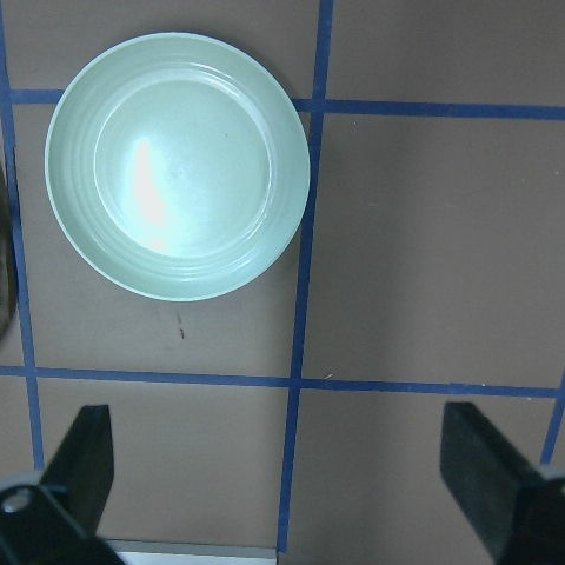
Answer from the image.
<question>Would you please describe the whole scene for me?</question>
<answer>A pale green round plate rests on a greyish-brown tiled surface divided by blue lines, towards the upper left. Two dark gripper fingers reach in from the lower corners, and part of a dark object shows at the left edge. The rest of the surface is mostly bare, apart from a few small marks and specks.</answer>
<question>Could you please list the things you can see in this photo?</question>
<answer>A pale green plate, a tiled surface with blue lines, two dark gripper fingers, a dark object at the left edge and a light-coloured strip at the bottom edge.</answer>
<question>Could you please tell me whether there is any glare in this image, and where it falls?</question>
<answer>Yes, a bright reflection shows on the glossy plate, left of its centre.</answer>
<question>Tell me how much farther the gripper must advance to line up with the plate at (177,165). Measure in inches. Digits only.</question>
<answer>11.1</answer>
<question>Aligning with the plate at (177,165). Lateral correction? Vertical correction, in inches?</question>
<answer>left 2.5, up 2.8</answer>
